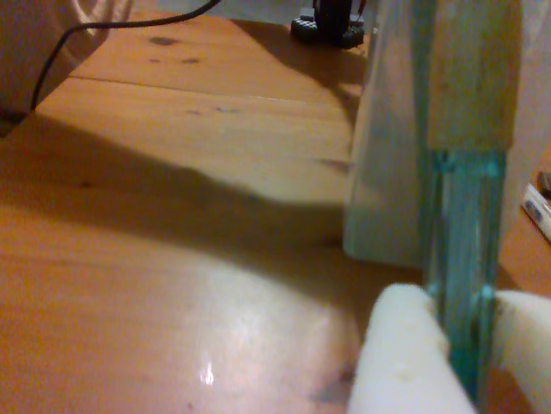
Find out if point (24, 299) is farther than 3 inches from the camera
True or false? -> true
